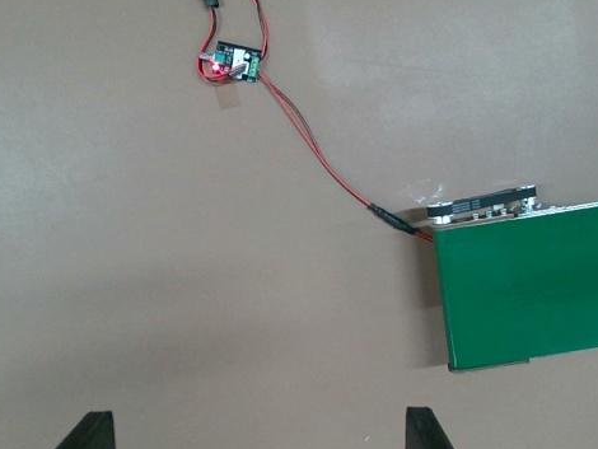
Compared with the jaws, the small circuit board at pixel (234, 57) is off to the left.
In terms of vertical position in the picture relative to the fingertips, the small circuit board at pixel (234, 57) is further up.
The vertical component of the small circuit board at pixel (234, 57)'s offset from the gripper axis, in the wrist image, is 21.9 cm up.
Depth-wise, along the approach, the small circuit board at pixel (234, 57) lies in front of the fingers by 38.6 cm.
